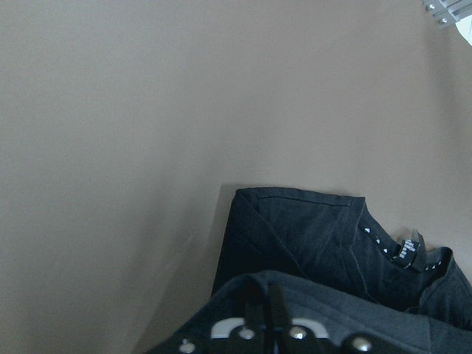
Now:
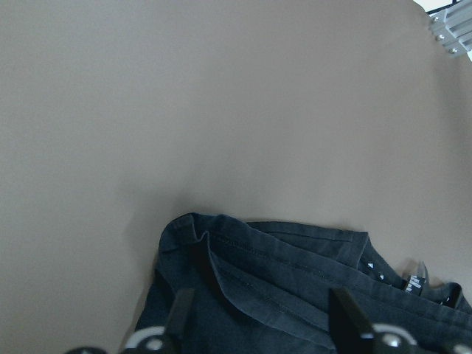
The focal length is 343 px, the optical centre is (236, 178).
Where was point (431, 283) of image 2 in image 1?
[424, 247]
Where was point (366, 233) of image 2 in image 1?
[363, 198]
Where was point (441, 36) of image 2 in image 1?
[431, 6]
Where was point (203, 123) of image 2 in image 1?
[203, 87]
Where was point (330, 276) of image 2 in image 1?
[329, 240]
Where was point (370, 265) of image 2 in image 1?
[367, 229]
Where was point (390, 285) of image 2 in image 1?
[386, 251]
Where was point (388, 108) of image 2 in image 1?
[381, 76]
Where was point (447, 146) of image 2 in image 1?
[437, 115]
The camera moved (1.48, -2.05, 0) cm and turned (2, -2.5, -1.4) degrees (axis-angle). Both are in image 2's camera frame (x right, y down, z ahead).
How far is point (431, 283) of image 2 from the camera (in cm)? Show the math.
Same point in image 1: (424, 247)
Lens distortion: small
With the camera's turn undone = (424, 247) rotated by (-2, 2.5, 1.4) degrees = (444, 266)
Parallax in y = 266 - 283 = -17 px
Pixels from centre = 266 - 178 = 88 px
Depth = (focal length * move down - pixels from centre * move ahead) / parallax = (343 * (-2.05) - 88 * 0) / (-17) = (-703.15 - 0) / (-17) = -703.15 / (-17) = 41.4 cm
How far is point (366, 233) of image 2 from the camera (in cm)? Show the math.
Same point in image 1: (363, 198)
Lens distortion: small
With the camera's turn undone = (363, 198) rotated by (-2, 2.5, 1.4) degrees = (380, 214)
Parallax in y = 214 - 233 = -19 px
Pixels from centre = 214 - 178 = 36 px
Depth = (focal length * move down - pixels from centre * move ahead) / parallax = (343 * (-2.05) - 36 * 0) / (-19) = (-703.15 - 0) / (-19) = -703.15 / (-19) = 37.0 cm
